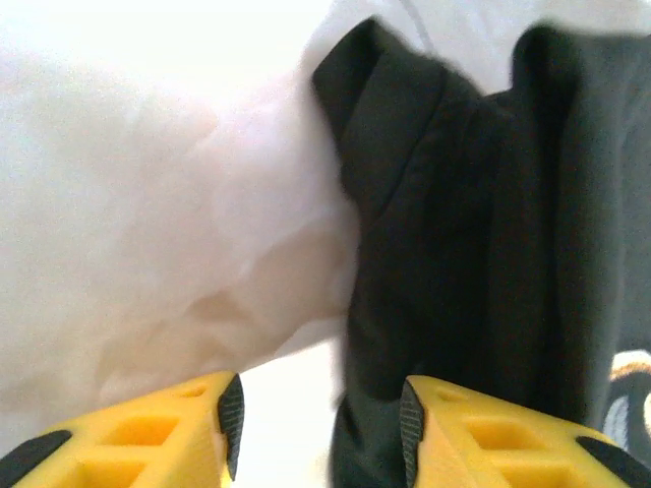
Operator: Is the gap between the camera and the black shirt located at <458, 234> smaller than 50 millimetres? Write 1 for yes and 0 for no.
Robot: 0
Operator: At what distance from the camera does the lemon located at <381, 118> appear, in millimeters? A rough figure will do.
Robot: not in the image
